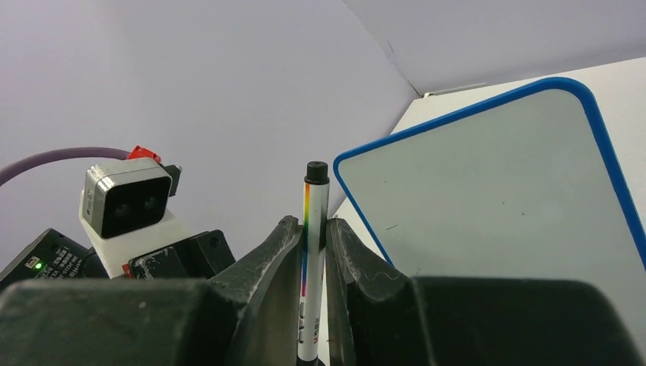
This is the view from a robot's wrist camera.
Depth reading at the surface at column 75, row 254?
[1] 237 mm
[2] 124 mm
1
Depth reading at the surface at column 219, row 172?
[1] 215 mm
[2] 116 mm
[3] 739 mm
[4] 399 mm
3
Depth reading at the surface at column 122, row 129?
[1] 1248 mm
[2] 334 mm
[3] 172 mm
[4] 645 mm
4
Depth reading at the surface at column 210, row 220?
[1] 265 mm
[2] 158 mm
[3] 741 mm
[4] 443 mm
3
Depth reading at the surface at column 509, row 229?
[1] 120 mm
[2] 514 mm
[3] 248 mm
3
